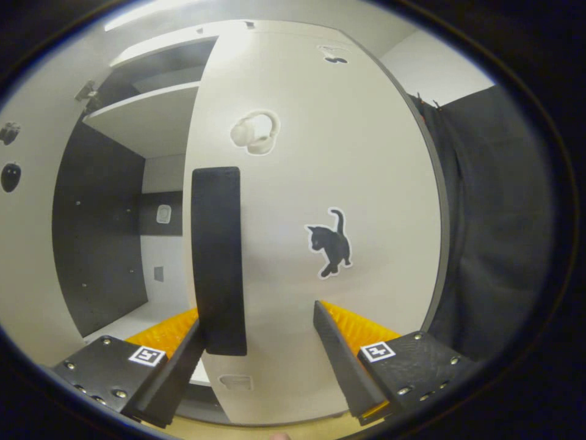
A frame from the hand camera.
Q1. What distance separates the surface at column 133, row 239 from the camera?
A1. The depth is 33.8 cm.

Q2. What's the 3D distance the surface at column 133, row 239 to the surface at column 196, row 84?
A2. Around 39.4 cm, point to point.

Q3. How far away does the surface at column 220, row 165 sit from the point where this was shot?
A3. The surface at column 220, row 165 sits about 14.2 cm away.

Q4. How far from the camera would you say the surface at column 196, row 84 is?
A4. It's roughly 18.3 cm from the lens.

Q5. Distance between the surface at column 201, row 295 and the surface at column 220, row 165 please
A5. About 11.0 cm apart.

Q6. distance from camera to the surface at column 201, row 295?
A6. I'd estimate 9.7 cm.

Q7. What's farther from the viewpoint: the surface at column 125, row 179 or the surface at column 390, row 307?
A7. That's the surface at column 125, row 179.

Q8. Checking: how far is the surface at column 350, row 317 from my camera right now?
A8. I'd estimate 11.6 cm.

